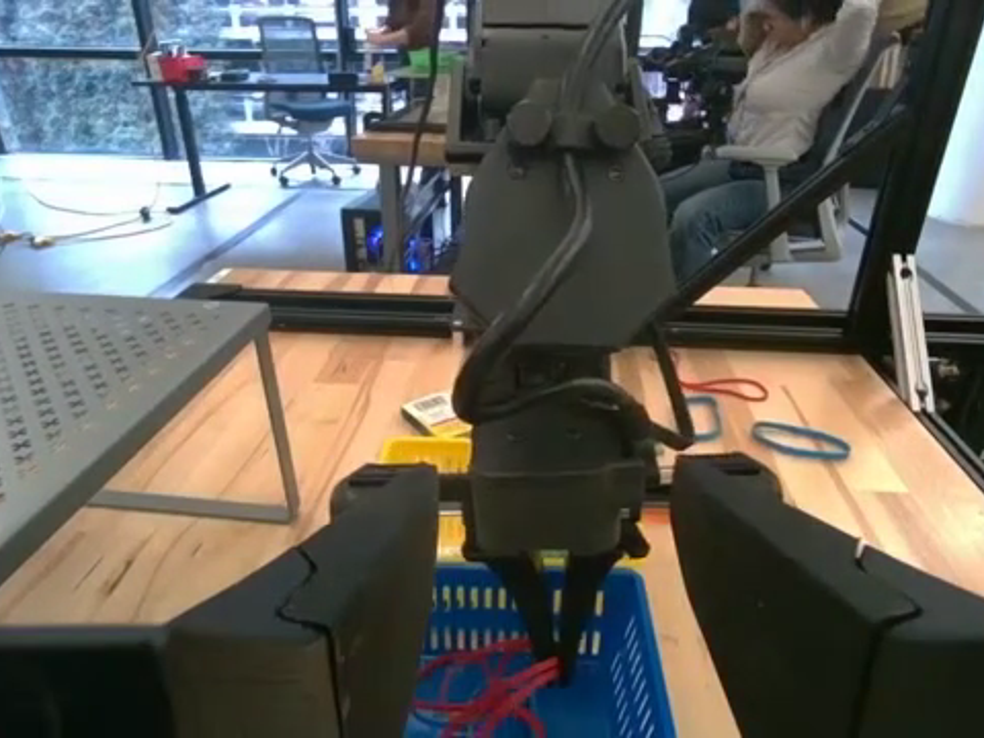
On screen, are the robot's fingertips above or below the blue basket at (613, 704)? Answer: above
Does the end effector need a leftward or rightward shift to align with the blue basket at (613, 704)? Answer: right
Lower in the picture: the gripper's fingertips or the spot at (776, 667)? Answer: the spot at (776, 667)
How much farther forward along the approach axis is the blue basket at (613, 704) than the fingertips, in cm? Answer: 14.9
